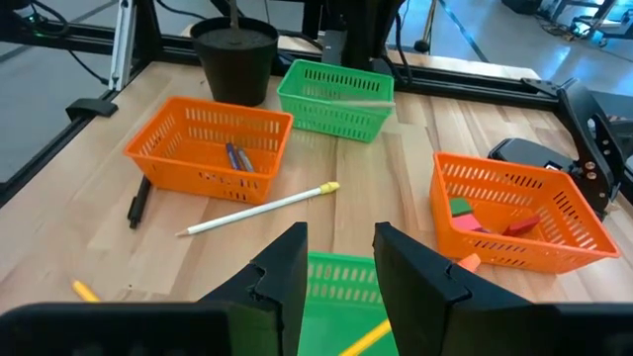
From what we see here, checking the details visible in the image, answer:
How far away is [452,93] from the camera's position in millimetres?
569

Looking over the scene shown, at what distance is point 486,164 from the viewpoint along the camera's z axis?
1.175 feet

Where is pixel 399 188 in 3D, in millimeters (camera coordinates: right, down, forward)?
(102, 11, 393)

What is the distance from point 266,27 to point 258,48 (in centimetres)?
7.9

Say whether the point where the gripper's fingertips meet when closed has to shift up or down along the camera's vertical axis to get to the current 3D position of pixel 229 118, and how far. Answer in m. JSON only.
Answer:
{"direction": "up", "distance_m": 0.093}

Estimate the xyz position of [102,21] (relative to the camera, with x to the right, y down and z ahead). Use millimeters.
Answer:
(-1713, -1268, 2538)

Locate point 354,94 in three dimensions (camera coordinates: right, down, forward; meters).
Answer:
(0.061, -0.135, 0.508)

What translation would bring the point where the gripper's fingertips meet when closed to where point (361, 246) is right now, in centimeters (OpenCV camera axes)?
(3.6, 5.0, 21.6)

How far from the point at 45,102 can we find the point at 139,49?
1.590 meters

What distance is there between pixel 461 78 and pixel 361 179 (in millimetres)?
348

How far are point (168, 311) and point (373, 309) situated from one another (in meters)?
0.271

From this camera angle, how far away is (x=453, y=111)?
54.3 cm

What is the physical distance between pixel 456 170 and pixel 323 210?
159 millimetres

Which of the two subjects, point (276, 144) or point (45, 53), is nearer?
point (276, 144)

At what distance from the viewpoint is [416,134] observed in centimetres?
48.0

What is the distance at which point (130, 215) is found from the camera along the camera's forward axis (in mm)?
317

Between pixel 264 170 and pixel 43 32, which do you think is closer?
pixel 264 170

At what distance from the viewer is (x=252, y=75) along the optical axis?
44.9 cm

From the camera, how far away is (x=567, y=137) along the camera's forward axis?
0.516m

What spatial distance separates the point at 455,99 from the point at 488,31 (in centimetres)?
369.1

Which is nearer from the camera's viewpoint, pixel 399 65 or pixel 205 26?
pixel 205 26

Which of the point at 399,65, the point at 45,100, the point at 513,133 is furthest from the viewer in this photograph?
the point at 45,100

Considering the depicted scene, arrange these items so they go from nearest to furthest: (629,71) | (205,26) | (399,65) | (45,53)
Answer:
(205,26)
(399,65)
(45,53)
(629,71)

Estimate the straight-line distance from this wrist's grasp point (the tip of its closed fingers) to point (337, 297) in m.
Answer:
0.185

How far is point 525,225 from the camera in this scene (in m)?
0.354

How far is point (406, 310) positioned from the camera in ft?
0.256

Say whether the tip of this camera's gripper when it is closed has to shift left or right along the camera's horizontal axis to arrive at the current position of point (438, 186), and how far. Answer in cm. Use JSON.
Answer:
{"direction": "right", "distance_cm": 11.9}
